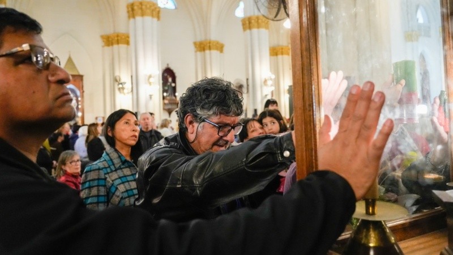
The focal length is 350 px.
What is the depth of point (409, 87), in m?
1.170
